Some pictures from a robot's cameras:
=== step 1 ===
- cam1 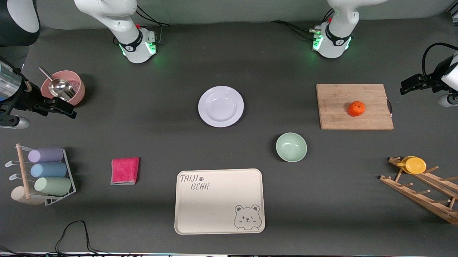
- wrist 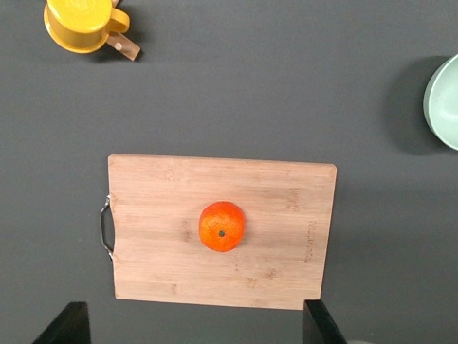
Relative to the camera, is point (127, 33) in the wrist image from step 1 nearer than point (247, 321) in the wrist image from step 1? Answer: yep
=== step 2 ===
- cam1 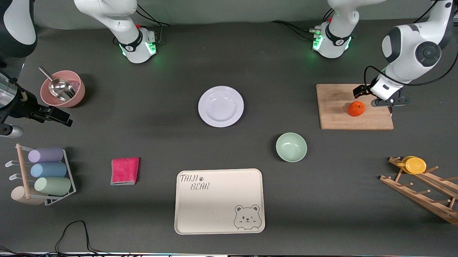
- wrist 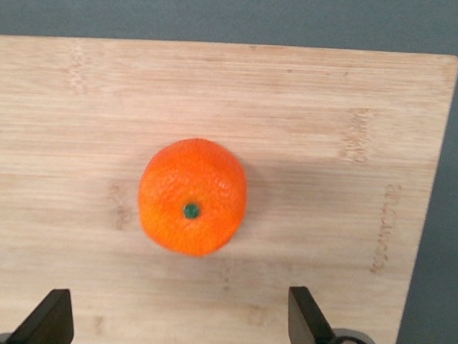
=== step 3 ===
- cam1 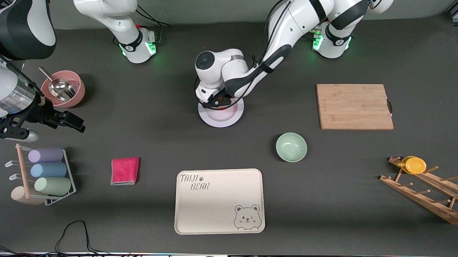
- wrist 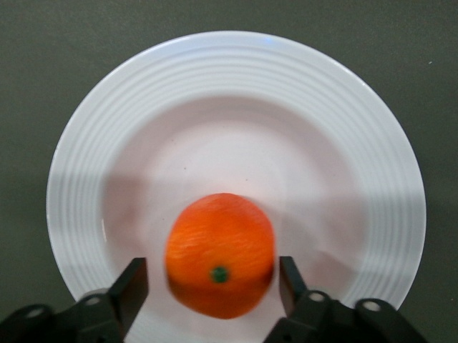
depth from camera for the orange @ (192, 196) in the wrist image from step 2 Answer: around 20 cm
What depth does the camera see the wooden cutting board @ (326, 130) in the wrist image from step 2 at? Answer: around 24 cm
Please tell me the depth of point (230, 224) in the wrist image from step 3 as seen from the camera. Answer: around 14 cm
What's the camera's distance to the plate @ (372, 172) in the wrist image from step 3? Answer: around 15 cm
